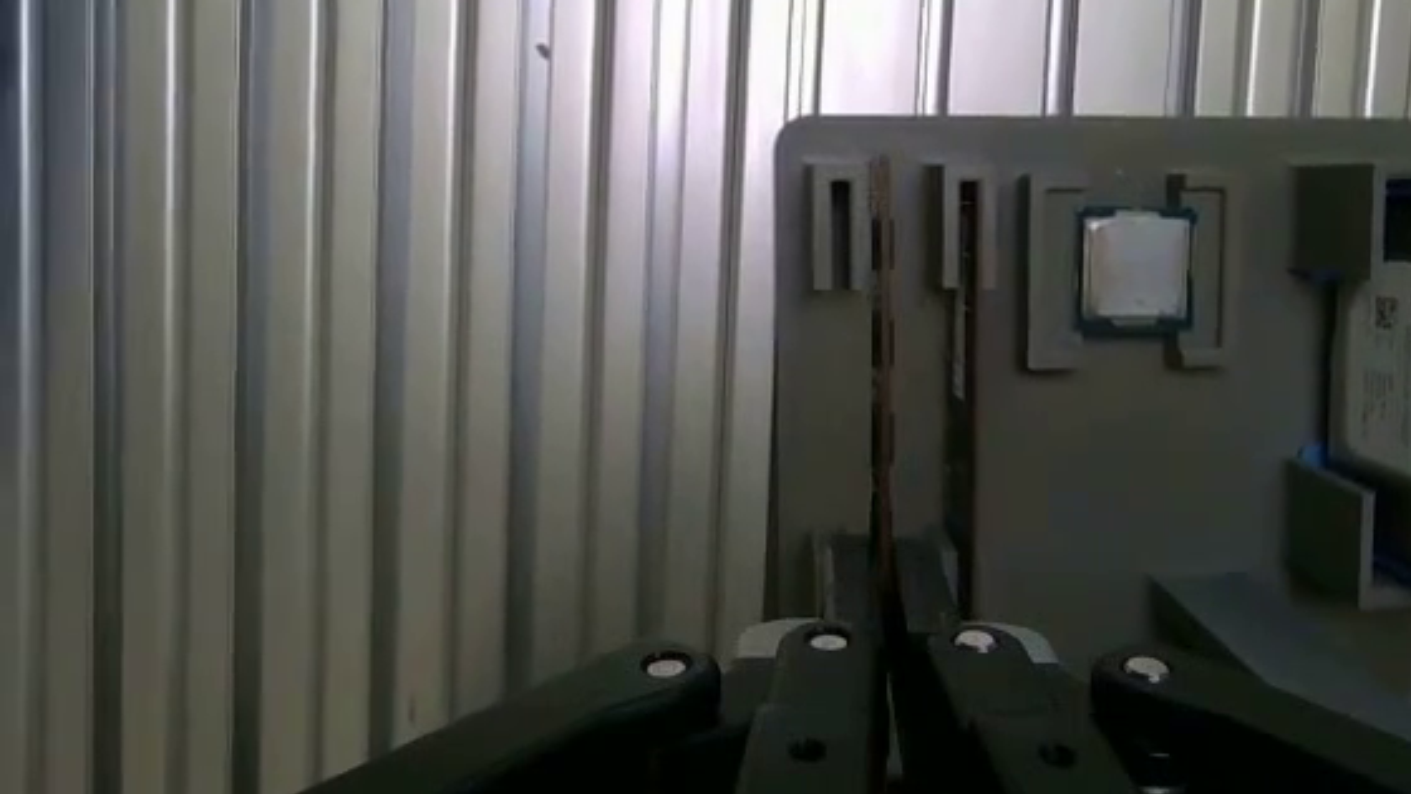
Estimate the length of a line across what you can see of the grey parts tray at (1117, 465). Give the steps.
Actual size ≈ 17.0 cm
Edge pixels: (780, 383), (1324, 393)
Apparent size = √((1324 − 780)² + (393 − 383)²) = 544 px
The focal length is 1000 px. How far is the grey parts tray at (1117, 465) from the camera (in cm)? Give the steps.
Distance = focal length × actual size ÷ apparent size = 1000 × 17.0 ÷ 544 = 31.2 cm
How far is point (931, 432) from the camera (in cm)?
30.0
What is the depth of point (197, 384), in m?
0.290
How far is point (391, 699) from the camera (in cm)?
30.0
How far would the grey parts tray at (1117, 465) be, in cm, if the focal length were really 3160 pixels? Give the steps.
Distance = focal length × actual size ÷ apparent size = 3160 × 17.0 ÷ 544 = 98.8 cm
